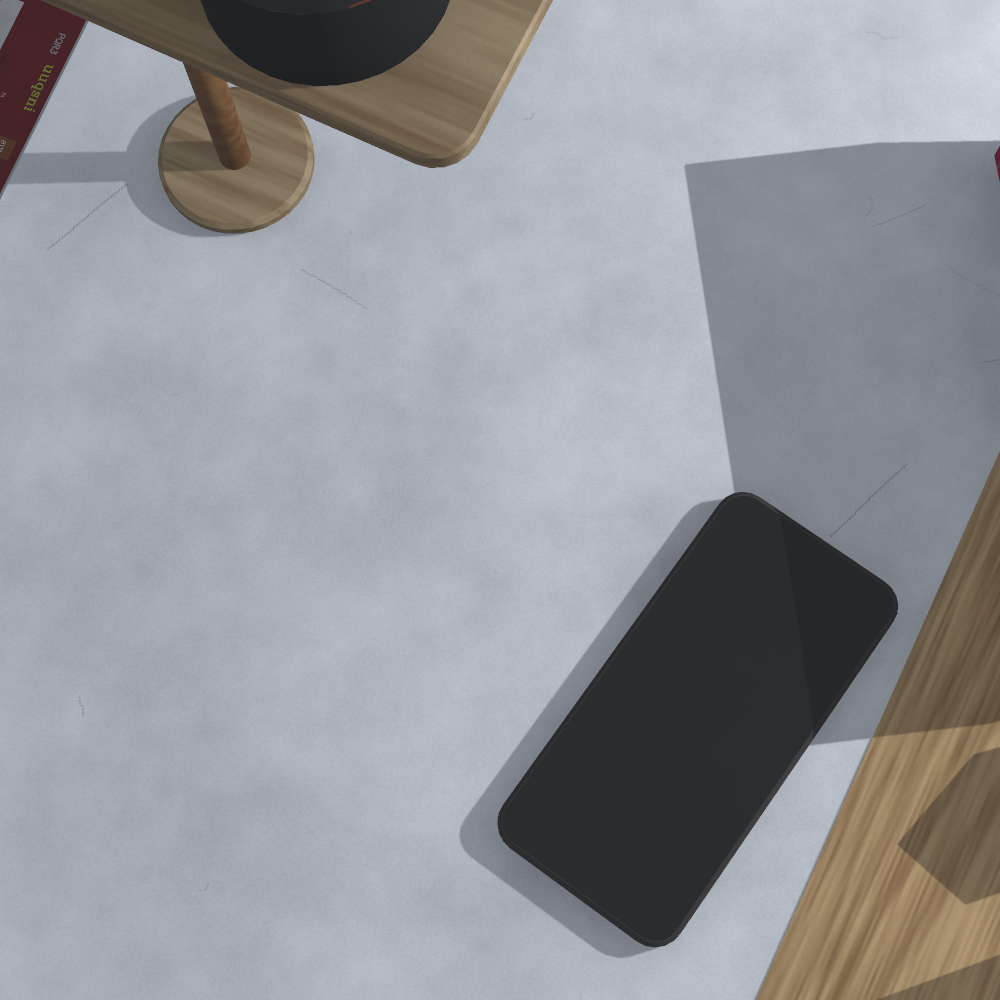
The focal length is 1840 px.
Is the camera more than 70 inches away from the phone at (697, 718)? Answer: no
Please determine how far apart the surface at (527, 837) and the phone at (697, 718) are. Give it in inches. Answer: 2.9 inches
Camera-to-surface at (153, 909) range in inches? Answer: 25.9 inches
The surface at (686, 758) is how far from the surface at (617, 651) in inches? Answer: 1.8 inches
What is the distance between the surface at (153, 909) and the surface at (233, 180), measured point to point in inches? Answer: 11.1 inches
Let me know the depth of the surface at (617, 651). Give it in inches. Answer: 26.4 inches
